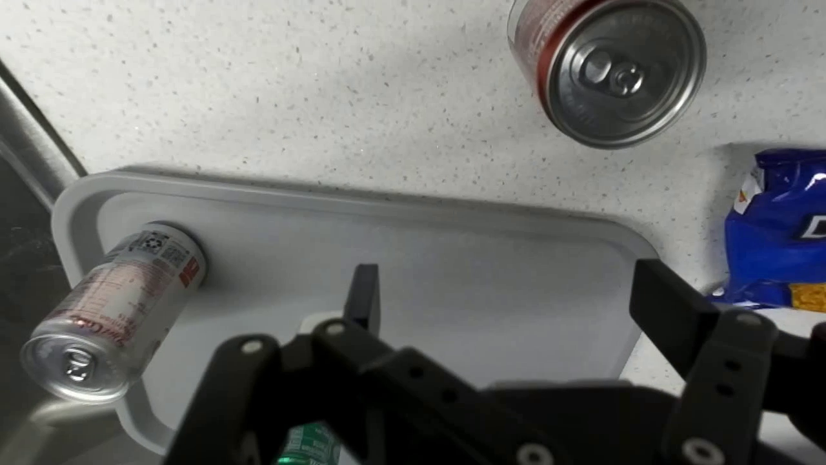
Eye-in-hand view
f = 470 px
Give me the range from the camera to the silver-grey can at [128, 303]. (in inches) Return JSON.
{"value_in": 10.3}
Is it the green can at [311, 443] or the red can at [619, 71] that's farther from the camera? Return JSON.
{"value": "green can"}
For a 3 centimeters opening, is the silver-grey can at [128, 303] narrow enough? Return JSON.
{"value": false}
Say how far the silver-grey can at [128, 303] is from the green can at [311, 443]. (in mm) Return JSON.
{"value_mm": 147}
